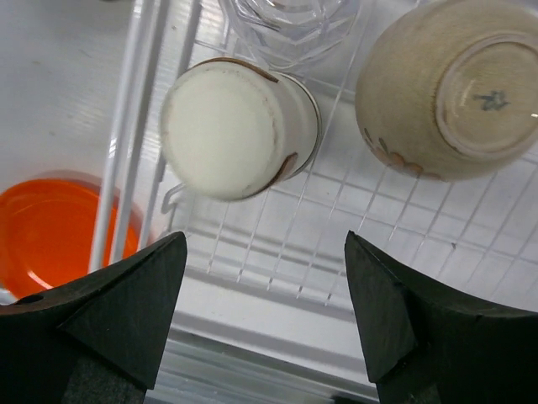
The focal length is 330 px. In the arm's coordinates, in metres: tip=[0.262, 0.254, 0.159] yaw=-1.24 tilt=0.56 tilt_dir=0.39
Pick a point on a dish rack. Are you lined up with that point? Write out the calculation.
Dish rack: at (264, 289)
Where the gripper would land: (278, 168)
Gap right in the image ~ -0.015 m
Gap up in the image ~ -0.124 m
Image right, in the arm's axes = (cos(yaw), sin(yaw)) = (cos(-1.24), sin(-1.24)) = (0.325, -0.946)
Image up, in the arm's axes = (-sin(yaw), cos(yaw)) = (0.946, 0.325)
Move = gap right * image right + gap up * image up = -0.015 * (0.325, -0.946) + (-0.124) * (0.946, 0.325) = (-0.122, -0.026) m
Target = tip + move = (0.262, 0.254) + (-0.122, -0.026) = (0.140, 0.228) m
Length of the move = sqrt((-0.122)**2 + (-0.026)**2) = 0.125 m
Lined up (within 0.02 m)? 0.125 >= 0.02, so no
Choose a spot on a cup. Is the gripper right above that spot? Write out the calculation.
Cup: at (241, 124)
Where the gripper would land: (278, 168)
Gap right in the image ~ -0.011 m
Gap up in the image ~ 0.050 m
Image right, in the arm's axes = (cos(yaw), sin(yaw)) = (cos(-1.24), sin(-1.24)) = (0.325, -0.946)
Image up, in the arm's axes = (-sin(yaw), cos(yaw)) = (0.946, 0.325)
Move = gap right * image right + gap up * image up = -0.011 * (0.325, -0.946) + 0.050 * (0.946, 0.325) = (0.044, 0.027) m
Target = tip + move = (0.262, 0.254) + (0.044, 0.027) = (0.306, 0.281) m
Length of the move = sqrt(0.044**2 + 0.027**2) = 0.052 m
Lined up (within 0.02 m)? 0.052 >= 0.02, so no
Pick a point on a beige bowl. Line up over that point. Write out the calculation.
Beige bowl: at (447, 96)
Where the gripper would land: (278, 168)
Gap right in the image ~ 0.091 m
Gap up in the image ~ 0.062 m
Image right, in the arm's axes = (cos(yaw), sin(yaw)) = (cos(-1.24), sin(-1.24)) = (0.325, -0.946)
Image up, in the arm's axes = (-sin(yaw), cos(yaw)) = (0.946, 0.325)
Move = gap right * image right + gap up * image up = 0.091 * (0.325, -0.946) + 0.062 * (0.946, 0.325) = (0.088, -0.066) m
Target = tip + move = (0.262, 0.254) + (0.088, -0.066) = (0.350, 0.188) m
Length of the move = sqrt(0.088**2 + (-0.066)**2) = 0.110 m
Lined up before the move (within 0.02 m)? 0.110 >= 0.02, so no
